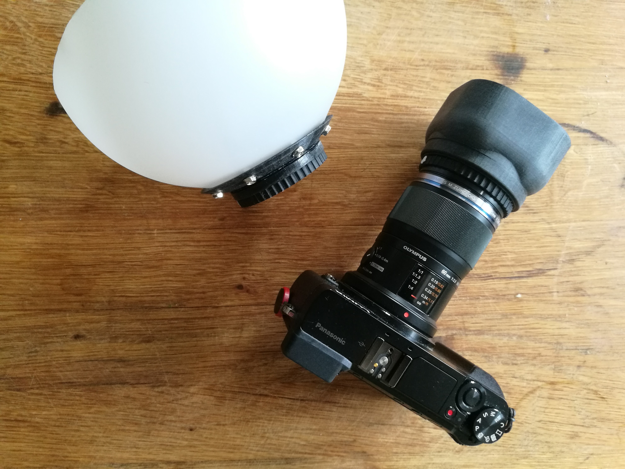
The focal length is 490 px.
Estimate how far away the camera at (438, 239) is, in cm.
26.6
